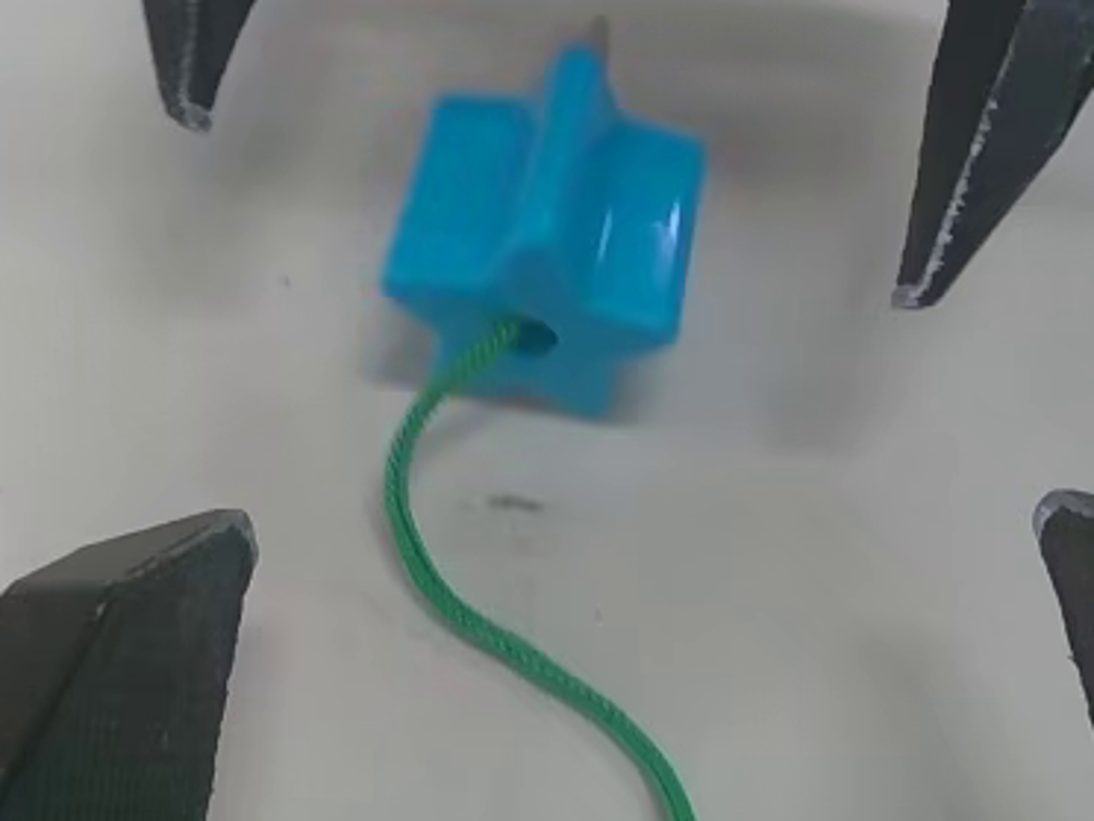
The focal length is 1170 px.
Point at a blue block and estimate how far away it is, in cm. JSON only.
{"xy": [554, 204], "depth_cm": 11.4}
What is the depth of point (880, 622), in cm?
12.4
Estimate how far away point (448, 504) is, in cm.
12.7
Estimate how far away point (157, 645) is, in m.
0.080
